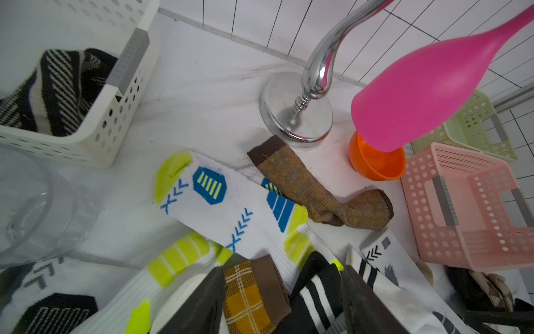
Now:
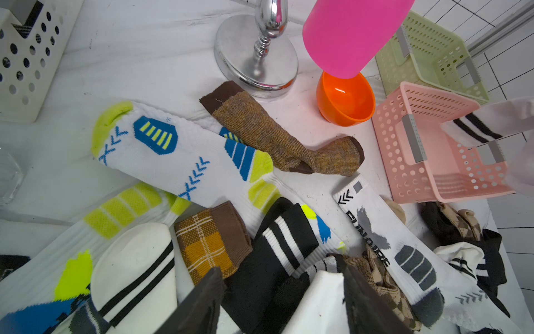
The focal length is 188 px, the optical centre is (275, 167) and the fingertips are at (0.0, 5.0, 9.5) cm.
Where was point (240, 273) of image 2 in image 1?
[278, 332]
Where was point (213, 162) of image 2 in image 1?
[256, 213]
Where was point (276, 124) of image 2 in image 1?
[314, 179]
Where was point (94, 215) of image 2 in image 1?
[155, 264]
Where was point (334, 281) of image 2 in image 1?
out of view
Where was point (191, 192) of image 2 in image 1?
[236, 243]
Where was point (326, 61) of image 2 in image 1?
[372, 135]
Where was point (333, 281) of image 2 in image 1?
out of view
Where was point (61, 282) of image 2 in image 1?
[126, 330]
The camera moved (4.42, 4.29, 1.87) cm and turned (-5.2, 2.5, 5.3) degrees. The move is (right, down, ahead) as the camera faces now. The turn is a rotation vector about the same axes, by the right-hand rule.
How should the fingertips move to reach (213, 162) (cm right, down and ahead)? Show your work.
Match in image 1: (256, 213)
Lens distortion: small
Without the rotation = (256, 213) rotated by (5.2, -2.5, -5.3) degrees = (252, 197)
Shift in x = 252 - 213 = 39 px
Pixels from centre = 252 - 275 = -23 px
Depth = (focal length * move right - pixels from centre * move ahead) / shift = (188 * 4.42 - (-23) * 1.87) / 39 = (830.96 - (-43.01)) / 39 = 873.97 / 39 = 22.4 cm
Right of the camera = (x - centre x) * depth / focal length = (213 - 275) * 22.4 / 188 = -7.4 cm
Down from the camera = (y - centre y) * depth / focal length = (162 - 167) * 22.4 / 188 = -0.6 cm
Offset = (right, down, depth) - fingertips = (-7.4, -0.6, 22.4) - (0.0, 5.0, 9.5) = (-7.4, -5.6, 12.9) cm
Would the fingertips close on that exact spot? no
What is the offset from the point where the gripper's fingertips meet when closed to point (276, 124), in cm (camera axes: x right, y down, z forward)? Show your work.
Match in image 1: (314, 179)
Lens distortion: small, but non-square pixels can throw off triangulation
Depth ≈ 26.8 cm
Right of the camera ≈ 0.1 cm
Down from the camera ≈ -5.7 cm
Offset = (right, down, depth) - fingertips = (0.1, -5.7, 26.8) - (0.0, 5.0, 9.5) = (0.1, -10.7, 17.3) cm
Would the fingertips close on that exact spot? no
